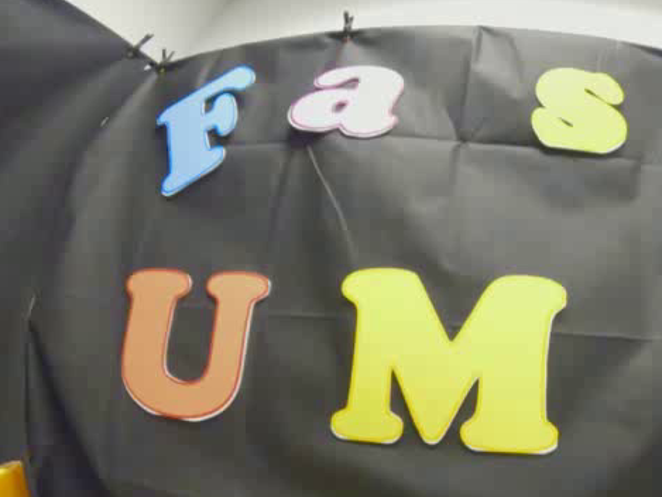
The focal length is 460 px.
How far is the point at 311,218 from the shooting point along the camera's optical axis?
0.797 metres

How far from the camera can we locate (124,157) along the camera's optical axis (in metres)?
0.898

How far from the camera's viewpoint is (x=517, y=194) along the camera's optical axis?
71.4 cm

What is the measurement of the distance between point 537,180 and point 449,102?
0.263 metres

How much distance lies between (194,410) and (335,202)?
18.15 inches

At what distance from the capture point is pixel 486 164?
75.3cm

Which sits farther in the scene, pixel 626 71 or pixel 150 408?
pixel 626 71

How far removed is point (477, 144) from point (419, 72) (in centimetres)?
26.2

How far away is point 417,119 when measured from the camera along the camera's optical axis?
32.93 inches

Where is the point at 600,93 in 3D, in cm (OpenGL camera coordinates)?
(50.2, 39.8, -76.7)

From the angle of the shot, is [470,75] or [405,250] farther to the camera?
[470,75]

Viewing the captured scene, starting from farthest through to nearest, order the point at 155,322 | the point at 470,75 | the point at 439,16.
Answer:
the point at 439,16
the point at 470,75
the point at 155,322

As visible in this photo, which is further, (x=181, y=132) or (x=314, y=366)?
(x=181, y=132)

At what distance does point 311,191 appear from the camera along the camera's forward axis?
81.8 cm

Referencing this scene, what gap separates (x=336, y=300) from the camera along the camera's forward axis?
720 millimetres

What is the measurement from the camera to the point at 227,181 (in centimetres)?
86.5

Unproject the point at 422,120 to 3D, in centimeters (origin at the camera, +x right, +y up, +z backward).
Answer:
(15.6, 28.3, -83.1)

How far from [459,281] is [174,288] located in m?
0.496

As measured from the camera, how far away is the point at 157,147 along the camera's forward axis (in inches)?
35.99

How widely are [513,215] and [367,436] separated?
462 millimetres

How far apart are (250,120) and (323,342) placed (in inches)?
21.53

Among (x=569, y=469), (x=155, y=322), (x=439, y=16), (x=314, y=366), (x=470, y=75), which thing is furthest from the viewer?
(x=439, y=16)

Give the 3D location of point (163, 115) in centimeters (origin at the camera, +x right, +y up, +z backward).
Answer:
(-40.9, 36.6, -96.3)
